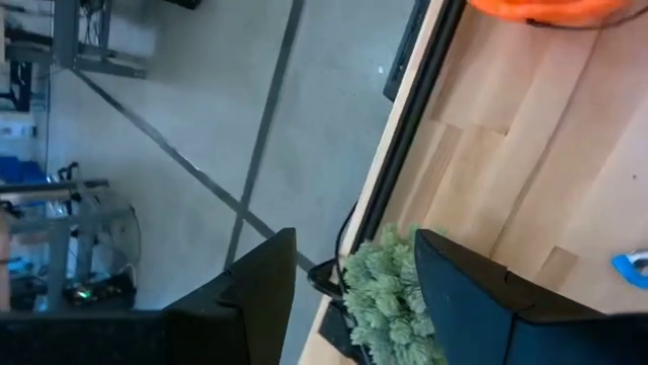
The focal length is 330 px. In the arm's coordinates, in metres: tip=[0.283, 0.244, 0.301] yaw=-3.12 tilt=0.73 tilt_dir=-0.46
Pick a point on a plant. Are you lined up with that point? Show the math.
Plant: pixel (383, 297)
Going straight down, the gripper lands at: (514, 195)
Error right in the picture: about -0.083 m
Error up in the picture: about -0.088 m
Picture right, in the arm's axes = (cos(yaw), sin(yaw)) = (cos(-3.12), sin(-3.12)) = (-1.000, -0.022)
Picture up, in the arm's axes = (-sin(yaw), cos(yaw)) = (0.022, -1.000)
Move = error right * picture right + error up * picture up = -0.083 * (-1.000, -0.022) + (-0.088) * (0.022, -1.000) = (0.081, 0.090) m
Goal = tip + move = (0.283, 0.244) + (0.081, 0.090) = (0.364, 0.334) m
Distance to move = sqrt(0.081^2 + 0.090^2) = 0.121 m
Lined up (within 0.02 m)? 0.121 >= 0.02, so no
